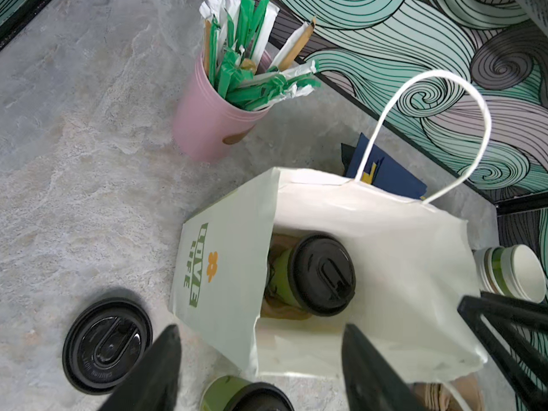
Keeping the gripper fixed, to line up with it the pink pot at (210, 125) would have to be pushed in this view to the right.
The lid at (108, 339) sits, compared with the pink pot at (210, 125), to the left in the photo.
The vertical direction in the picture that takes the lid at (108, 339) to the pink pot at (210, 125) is up.
